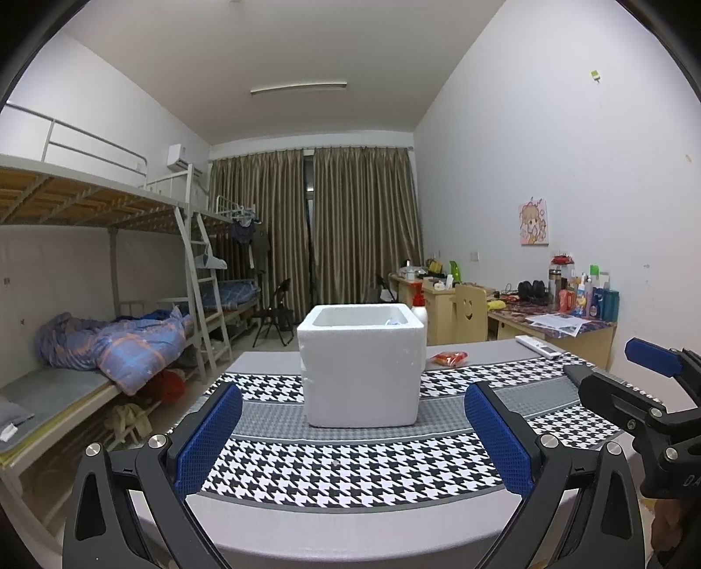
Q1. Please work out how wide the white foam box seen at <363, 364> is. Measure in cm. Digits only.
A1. 16.7

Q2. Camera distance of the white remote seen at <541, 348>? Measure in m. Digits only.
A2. 0.588

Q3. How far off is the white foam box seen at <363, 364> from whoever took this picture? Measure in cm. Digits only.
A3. 35.0

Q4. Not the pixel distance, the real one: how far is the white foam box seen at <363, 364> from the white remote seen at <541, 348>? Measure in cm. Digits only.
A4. 54.7

